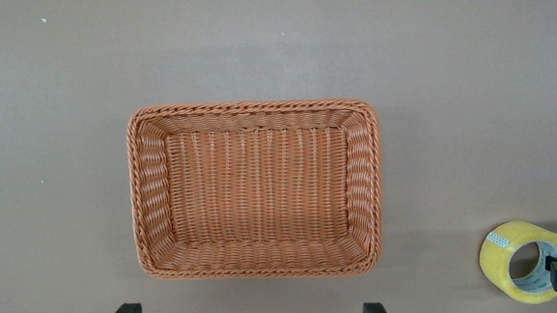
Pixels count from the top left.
Before I do anything, I need to know how wide the empty orange-brown wicker basket is. [meters] Answer: I'd estimate 0.240 m.
what's the real distance the tape located at (x=525, y=260) to the empty orange-brown wicker basket located at (x=254, y=188)
[meters] Answer: They're about 0.439 m apart.
Could you tell me how long the empty orange-brown wicker basket is in the real world, in meters? Answer: 0.342 m, roughly.
the depth at the tape, in meters? Answer: It's about 0.581 m away.
Please tell me the depth of the empty orange-brown wicker basket as seen from the camera. [meters] Answer: Around 0.570 m.
